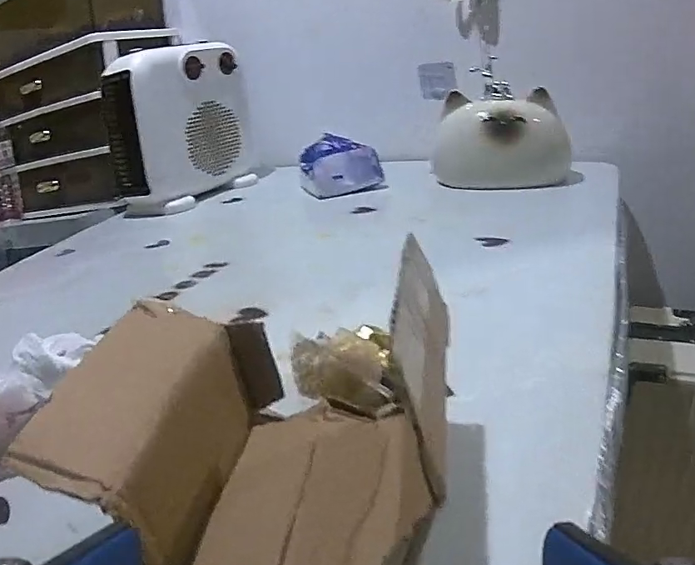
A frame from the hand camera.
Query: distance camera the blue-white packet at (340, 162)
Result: The camera is 30.6 in from the blue-white packet at (340, 162).
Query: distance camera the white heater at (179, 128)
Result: The camera is 32.8 in from the white heater at (179, 128).
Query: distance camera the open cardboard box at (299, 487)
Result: The camera is 9.3 in from the open cardboard box at (299, 487).
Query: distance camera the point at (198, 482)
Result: The camera is 8.8 in from the point at (198, 482).
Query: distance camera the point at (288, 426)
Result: The camera is 11.1 in from the point at (288, 426).
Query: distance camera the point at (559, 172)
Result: The camera is 28.3 in from the point at (559, 172).
